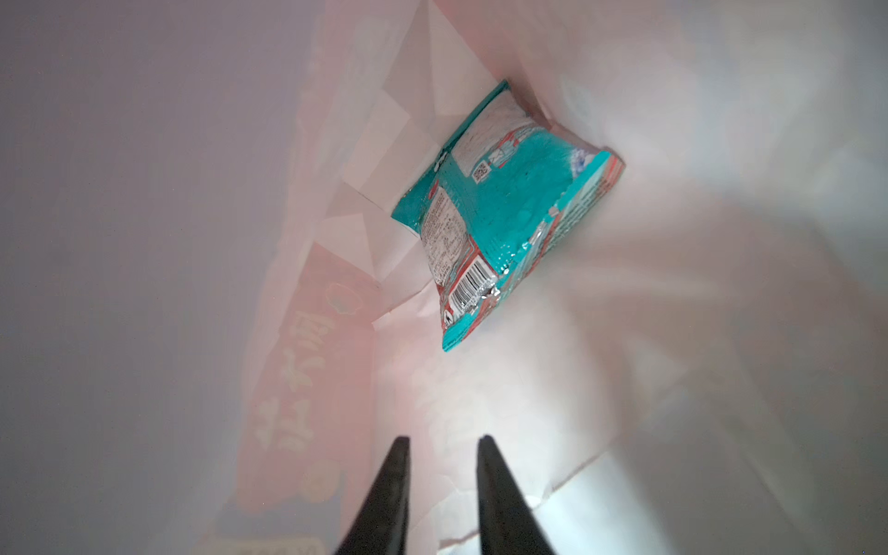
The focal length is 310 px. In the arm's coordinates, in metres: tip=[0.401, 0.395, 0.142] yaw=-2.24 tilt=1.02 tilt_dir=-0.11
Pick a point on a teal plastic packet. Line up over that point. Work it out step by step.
Teal plastic packet: at (510, 186)
Going straight down, the gripper lands at: (576, 421)
Offset right in the image: about -0.004 m
Offset up in the image: about 0.126 m
Image right, in the arm's axes = (cos(yaw), sin(yaw)) = (cos(-2.24), sin(-2.24)) = (-0.620, -0.784)
Image up, in the arm's axes = (-sin(yaw), cos(yaw)) = (0.784, -0.620)
Move = offset right * image right + offset up * image up = -0.004 * (-0.620, -0.784) + 0.126 * (0.784, -0.620) = (0.101, -0.075) m
Target = tip + move = (0.401, 0.395) + (0.101, -0.075) = (0.502, 0.320) m
Length of the move = sqrt(0.101^2 + (-0.075)^2) = 0.126 m
Lined up to begin with (within 0.02 m)? 0.126 >= 0.02, so no
